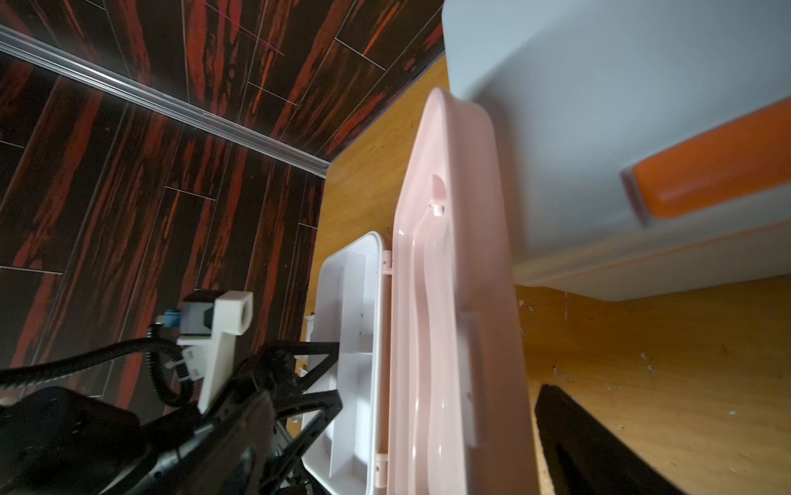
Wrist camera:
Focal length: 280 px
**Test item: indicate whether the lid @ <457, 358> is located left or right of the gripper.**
Right

